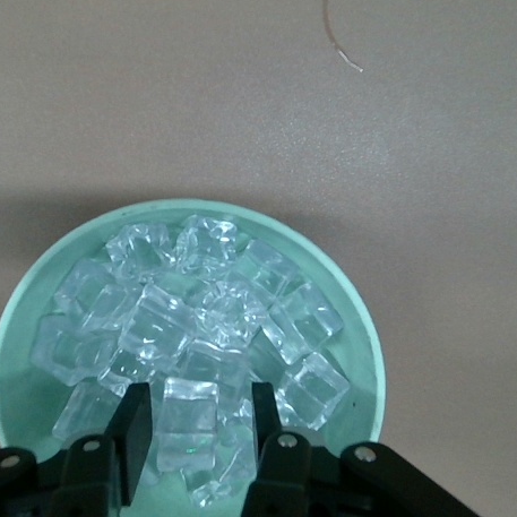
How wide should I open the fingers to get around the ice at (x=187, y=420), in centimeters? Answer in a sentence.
Measured across, the ice at (x=187, y=420) comes to 2 cm.

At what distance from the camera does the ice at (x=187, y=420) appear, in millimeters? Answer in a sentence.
Looking through the camera, the ice at (x=187, y=420) is about 165 mm away.

